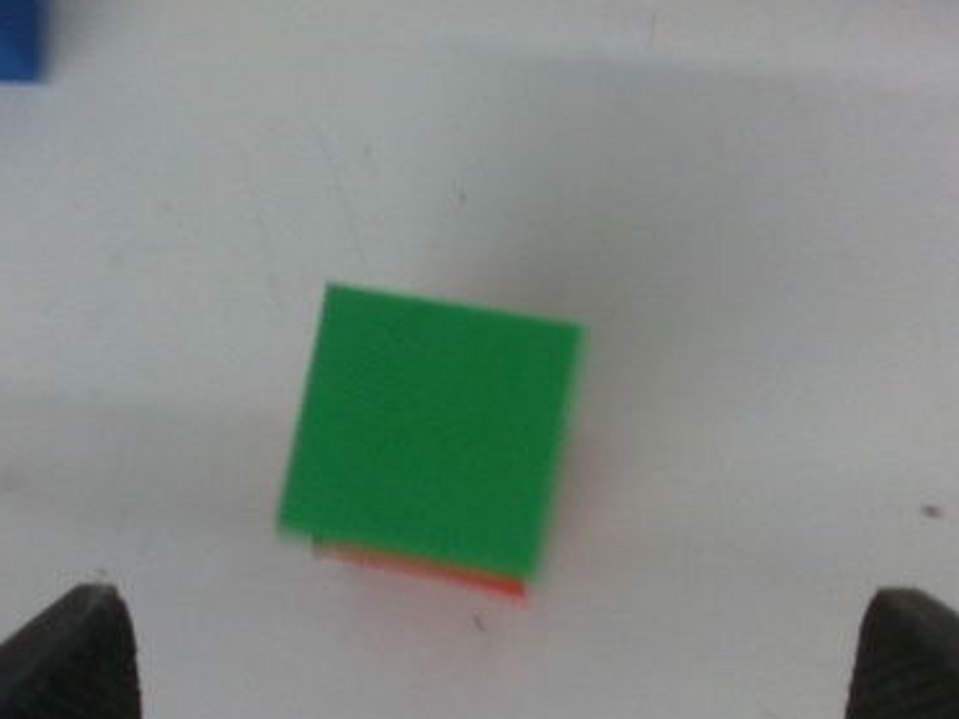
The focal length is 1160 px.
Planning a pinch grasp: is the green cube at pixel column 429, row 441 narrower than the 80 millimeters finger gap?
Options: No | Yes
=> Yes
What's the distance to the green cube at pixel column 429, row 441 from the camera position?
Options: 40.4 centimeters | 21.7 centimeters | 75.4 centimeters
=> 21.7 centimeters
